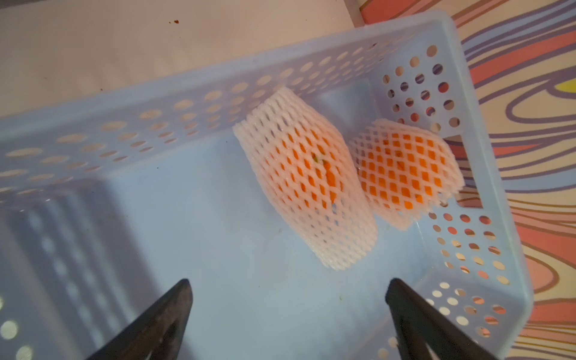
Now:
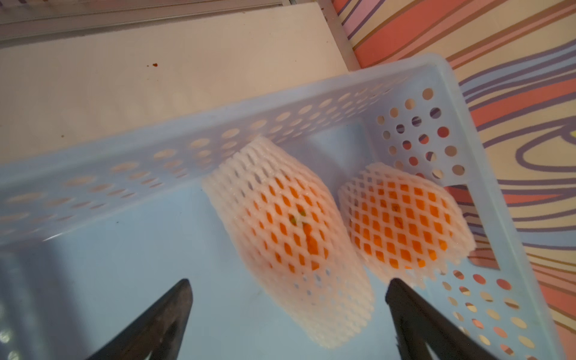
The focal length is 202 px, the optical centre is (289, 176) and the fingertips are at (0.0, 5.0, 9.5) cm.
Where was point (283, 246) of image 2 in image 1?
[307, 178]
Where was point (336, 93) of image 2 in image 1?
[352, 45]
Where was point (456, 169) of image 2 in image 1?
[452, 121]
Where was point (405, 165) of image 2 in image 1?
[406, 121]
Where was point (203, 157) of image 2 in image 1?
[235, 106]
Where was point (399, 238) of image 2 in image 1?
[401, 178]
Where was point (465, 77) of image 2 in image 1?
[466, 36]
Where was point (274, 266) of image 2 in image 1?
[300, 195]
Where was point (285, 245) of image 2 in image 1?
[309, 177]
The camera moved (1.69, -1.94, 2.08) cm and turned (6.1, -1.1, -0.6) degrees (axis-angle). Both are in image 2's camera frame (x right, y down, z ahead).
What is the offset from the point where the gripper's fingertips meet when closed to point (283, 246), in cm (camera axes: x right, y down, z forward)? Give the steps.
Same point in image 1: (307, 178)
Lens distortion: small, but non-square pixels can throw off triangulation
Depth by eye ~ 10.5 cm
Right of the camera ~ -0.3 cm
Down from the camera ~ 3.4 cm
From the fingertips = (right, down, depth) - fingertips = (-0.3, 3.4, 10.5) - (0.0, 5.0, 9.5) = (-0.3, -1.6, 1.0) cm
Between the fingers? no
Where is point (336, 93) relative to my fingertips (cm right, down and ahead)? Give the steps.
Same point in image 1: (352, 45)
Lens distortion: small, but non-square pixels can throw off triangulation
Depth by eye ~ 11.2 cm
Right of the camera ~ 2.6 cm
Down from the camera ~ -4.4 cm
From the fingertips = (right, down, depth) - fingertips = (2.6, -4.4, 11.2) - (0.0, 5.0, 9.5) = (2.6, -9.4, 1.7) cm
Between the fingers? no
